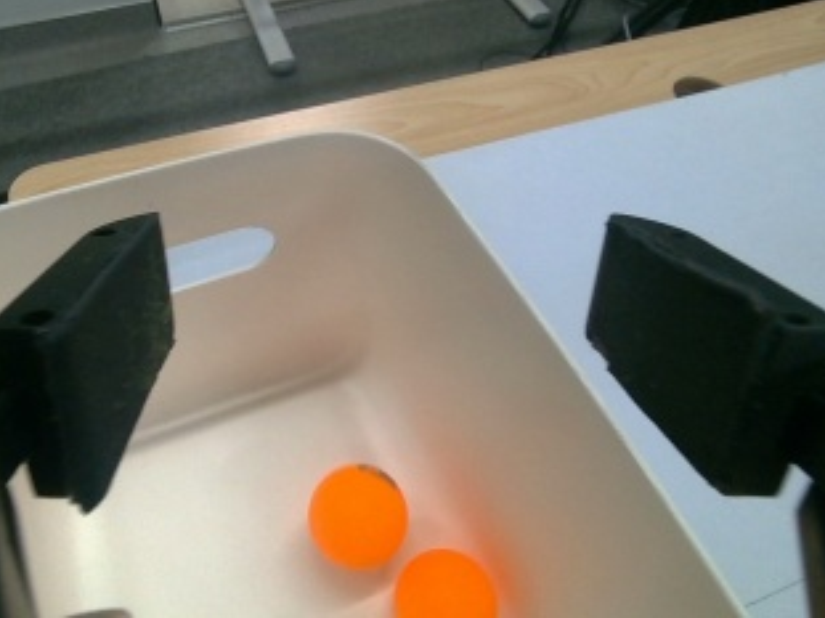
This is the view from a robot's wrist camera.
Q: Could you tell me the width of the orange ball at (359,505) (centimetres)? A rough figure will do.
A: A gripper closing on the orange ball at (359,505) needs an opening of about 4 cm.
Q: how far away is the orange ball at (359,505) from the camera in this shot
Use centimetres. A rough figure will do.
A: The orange ball at (359,505) sits 24 cm from the camera.
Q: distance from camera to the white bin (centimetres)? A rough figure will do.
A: The z-distance from the camera to the white bin is 29 cm.
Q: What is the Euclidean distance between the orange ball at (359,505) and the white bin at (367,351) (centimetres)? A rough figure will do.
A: Going straight from the orange ball at (359,505) to the white bin at (367,351) covers 8 cm.
